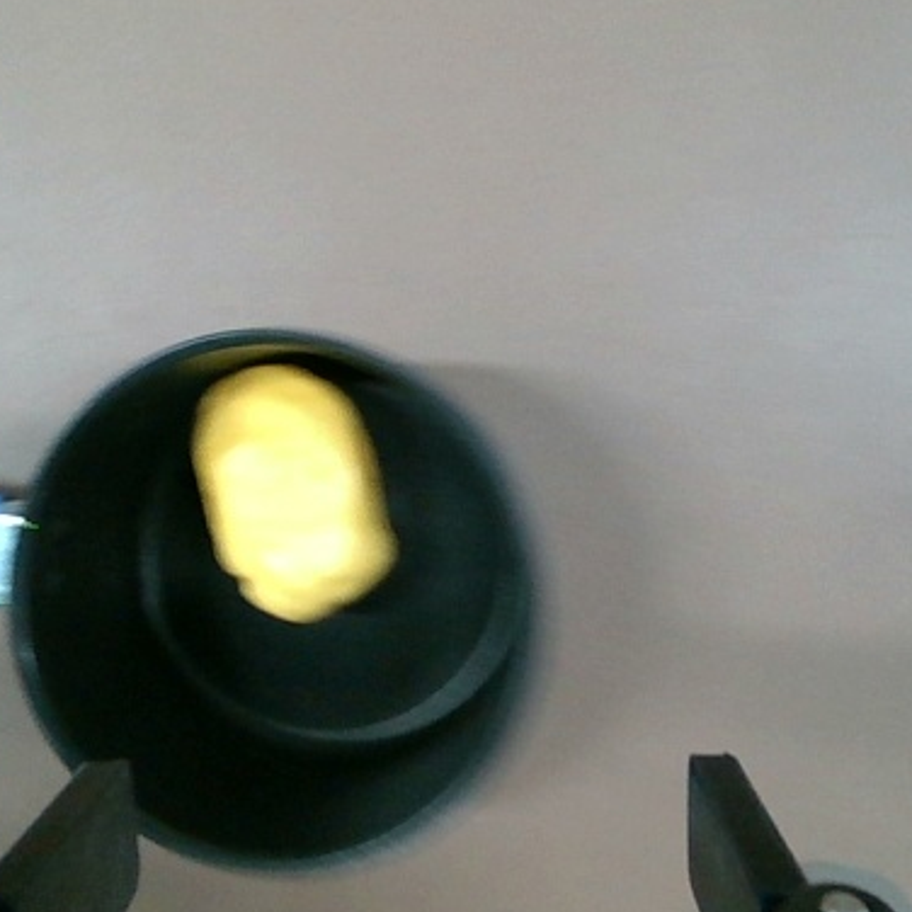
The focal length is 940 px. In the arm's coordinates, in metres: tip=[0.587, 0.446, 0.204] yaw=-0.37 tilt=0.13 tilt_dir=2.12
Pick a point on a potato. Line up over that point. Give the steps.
Potato: pixel (292, 491)
Spot straight below the gripper: (493, 570)
Error right in the image: about -0.067 m
Error up in the image: about 0.033 m
Image right, in the arm's axes = (cos(yaw), sin(yaw)) = (cos(-0.37), sin(-0.37)) = (0.932, -0.362)
Image up, in the arm's axes = (-sin(yaw), cos(yaw)) = (0.362, 0.932)
Move = error right * image right + error up * image up = -0.067 * (0.932, -0.362) + 0.033 * (0.362, 0.932) = (-0.050, 0.055) m
New position = tip + move = (0.587, 0.446) + (-0.050, 0.055) = (0.537, 0.501) m
Distance to move = sqrt((-0.050)^2 + 0.055^2) = 0.074 m
Already lined up (within 0.02 m)? 0.074 >= 0.02, so no
